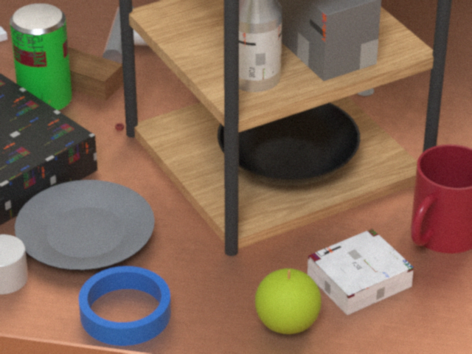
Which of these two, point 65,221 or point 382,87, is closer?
point 65,221

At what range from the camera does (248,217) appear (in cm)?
164.8

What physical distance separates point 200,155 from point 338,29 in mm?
272

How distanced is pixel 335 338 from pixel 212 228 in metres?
0.213

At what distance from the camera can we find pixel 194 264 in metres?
1.609

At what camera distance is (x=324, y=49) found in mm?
1551

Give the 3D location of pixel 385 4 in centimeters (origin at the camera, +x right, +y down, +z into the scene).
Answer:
(20.2, -23.3, 202.5)

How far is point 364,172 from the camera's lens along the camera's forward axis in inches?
67.38

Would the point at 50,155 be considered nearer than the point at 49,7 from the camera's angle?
Yes

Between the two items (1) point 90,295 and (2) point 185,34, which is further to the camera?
(2) point 185,34

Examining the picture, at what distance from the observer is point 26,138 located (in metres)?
1.699

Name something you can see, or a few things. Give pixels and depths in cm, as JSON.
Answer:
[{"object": "can", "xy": [42, 53], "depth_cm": 176.6}]

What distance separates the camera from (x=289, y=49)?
5.325 ft

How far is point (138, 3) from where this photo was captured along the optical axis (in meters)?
2.027

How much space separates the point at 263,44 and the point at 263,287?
0.813 feet

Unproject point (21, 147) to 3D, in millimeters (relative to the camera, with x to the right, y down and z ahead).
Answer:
(-241, -34, 1685)

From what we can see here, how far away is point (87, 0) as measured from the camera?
6.670 ft

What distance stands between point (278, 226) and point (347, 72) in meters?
0.188
